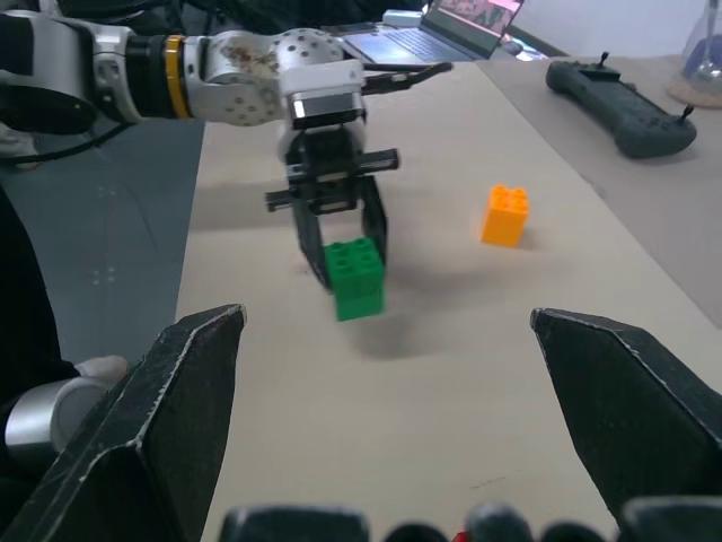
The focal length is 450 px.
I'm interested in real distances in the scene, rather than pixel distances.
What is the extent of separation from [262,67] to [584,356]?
318mm

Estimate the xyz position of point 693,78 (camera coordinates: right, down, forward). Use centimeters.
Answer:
(46.3, -26.5, 61.4)

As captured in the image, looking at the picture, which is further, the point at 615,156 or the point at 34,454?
the point at 615,156

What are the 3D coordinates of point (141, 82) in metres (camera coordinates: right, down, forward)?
(-0.159, -0.138, 0.325)

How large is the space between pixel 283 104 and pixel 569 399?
22.6 cm

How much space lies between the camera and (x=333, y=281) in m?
0.258

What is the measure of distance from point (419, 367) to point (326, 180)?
0.442 feet

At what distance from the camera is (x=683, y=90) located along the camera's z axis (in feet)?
2.054

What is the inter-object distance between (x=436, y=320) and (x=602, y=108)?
0.407 m

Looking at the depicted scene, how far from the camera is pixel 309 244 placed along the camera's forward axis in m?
0.282

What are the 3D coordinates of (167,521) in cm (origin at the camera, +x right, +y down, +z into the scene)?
(-2.7, 3.5, 6.2)

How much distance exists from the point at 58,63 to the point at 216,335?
31.0 centimetres

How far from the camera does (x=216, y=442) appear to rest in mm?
79

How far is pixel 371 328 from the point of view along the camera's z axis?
0.308 m

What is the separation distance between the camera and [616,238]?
1.293ft

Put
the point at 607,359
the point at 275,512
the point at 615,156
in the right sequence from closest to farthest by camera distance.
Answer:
the point at 275,512 < the point at 607,359 < the point at 615,156

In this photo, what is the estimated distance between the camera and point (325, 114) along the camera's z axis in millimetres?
253

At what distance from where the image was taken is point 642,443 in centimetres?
6.8

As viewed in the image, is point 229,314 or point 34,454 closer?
point 229,314

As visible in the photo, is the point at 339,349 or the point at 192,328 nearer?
the point at 192,328

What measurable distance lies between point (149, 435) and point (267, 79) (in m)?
0.319

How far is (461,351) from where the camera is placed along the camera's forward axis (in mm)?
296

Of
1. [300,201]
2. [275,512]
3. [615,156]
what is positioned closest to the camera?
[275,512]
